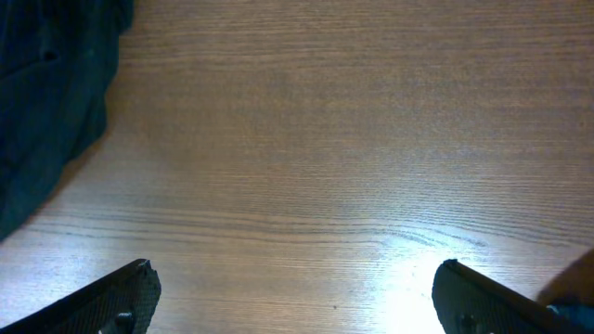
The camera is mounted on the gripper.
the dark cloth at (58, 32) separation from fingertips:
29.8 cm
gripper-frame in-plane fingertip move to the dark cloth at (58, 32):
left 20.3 cm, up 6.9 cm
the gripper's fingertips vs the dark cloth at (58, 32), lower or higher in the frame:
lower
